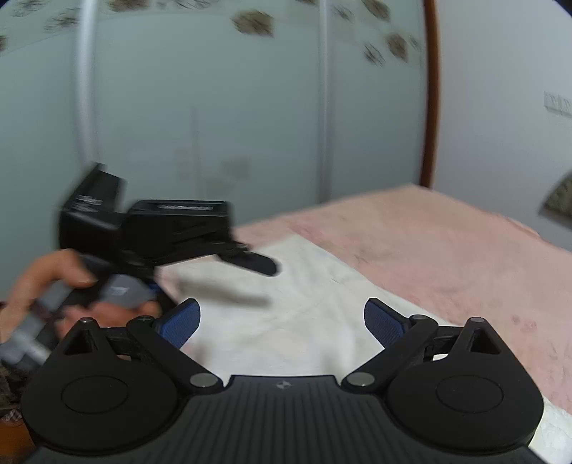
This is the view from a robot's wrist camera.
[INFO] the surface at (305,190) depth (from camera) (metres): 0.984
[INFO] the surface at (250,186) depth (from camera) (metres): 0.847
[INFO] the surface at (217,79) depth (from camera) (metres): 0.651
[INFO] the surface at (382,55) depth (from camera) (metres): 0.961
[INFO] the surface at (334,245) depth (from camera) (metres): 0.407
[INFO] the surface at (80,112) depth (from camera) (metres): 0.472
